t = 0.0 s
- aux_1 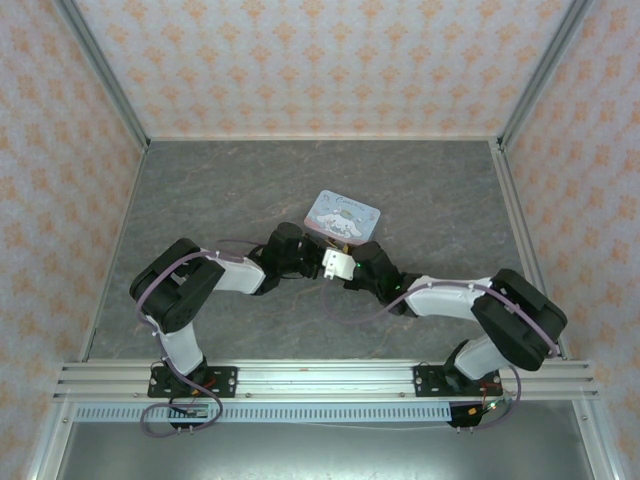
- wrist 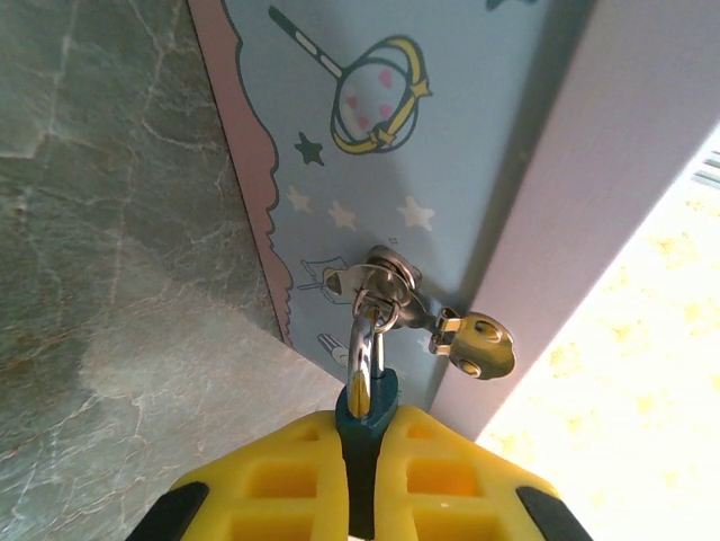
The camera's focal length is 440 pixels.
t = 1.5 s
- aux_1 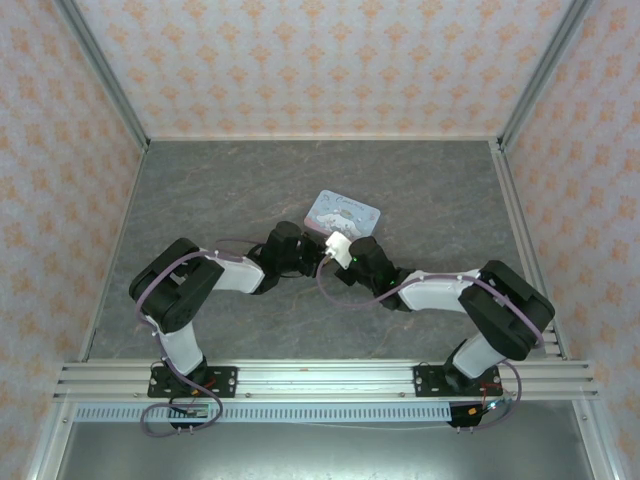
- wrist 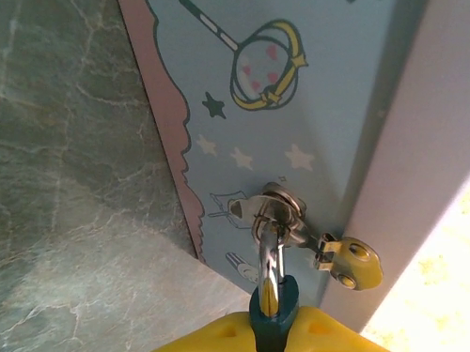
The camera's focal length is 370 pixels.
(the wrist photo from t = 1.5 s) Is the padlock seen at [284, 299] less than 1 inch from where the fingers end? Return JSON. {"estimate": true}
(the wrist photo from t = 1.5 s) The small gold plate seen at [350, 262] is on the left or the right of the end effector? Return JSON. {"estimate": "right"}
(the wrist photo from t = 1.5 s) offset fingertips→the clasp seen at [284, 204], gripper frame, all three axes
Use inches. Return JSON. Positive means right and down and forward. {"right_in": 0.1, "down_in": -1.4, "forward_in": 0.1}
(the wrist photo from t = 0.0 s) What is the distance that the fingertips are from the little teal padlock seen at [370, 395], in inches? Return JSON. {"estimate_in": 0.8}
